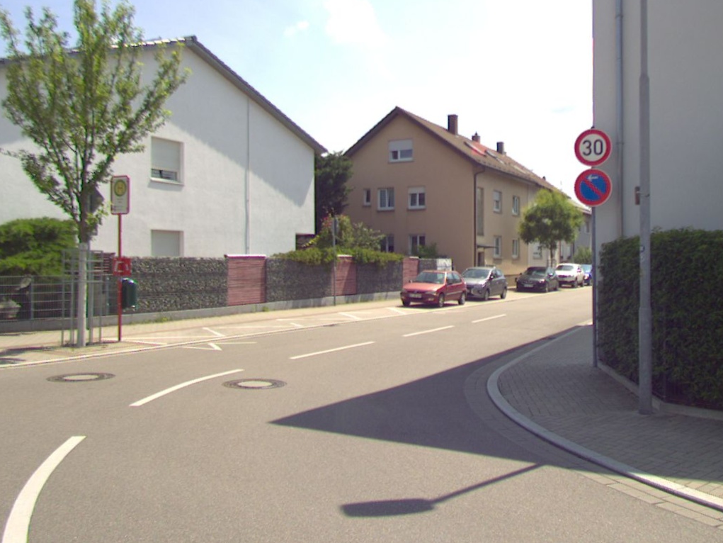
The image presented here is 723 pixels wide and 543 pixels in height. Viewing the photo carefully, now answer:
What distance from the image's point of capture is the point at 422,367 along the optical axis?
1195 cm

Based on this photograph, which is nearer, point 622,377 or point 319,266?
point 622,377

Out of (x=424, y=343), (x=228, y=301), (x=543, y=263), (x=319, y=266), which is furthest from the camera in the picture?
(x=543, y=263)

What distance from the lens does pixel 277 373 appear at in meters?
11.0

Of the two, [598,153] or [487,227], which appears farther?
[487,227]

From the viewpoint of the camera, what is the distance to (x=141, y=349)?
1416 cm

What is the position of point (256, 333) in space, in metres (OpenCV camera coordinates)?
(-2.49, 1.45, 17.54)

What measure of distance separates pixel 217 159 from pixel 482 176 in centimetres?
1981

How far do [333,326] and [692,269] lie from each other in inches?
516

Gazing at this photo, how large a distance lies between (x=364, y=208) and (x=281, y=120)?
15371 mm

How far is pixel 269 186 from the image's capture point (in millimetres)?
27924

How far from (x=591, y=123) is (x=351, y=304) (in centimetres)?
1760

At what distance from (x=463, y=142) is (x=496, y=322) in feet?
96.4

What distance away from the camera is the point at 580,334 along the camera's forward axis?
17.2 m

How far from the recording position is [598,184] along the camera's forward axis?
35.7ft

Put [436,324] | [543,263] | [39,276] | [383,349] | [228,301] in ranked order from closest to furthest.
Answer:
[383,349] < [39,276] < [436,324] < [228,301] < [543,263]

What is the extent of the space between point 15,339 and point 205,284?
6.03m

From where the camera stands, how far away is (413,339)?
16.1 metres

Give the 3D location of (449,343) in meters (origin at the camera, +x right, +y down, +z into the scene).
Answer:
(1.95, 1.53, 15.38)

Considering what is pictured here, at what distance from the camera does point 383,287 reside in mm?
30322

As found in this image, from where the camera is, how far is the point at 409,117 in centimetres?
4272

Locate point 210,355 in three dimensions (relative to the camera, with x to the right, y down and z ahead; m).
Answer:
(-2.72, 1.49, 13.33)
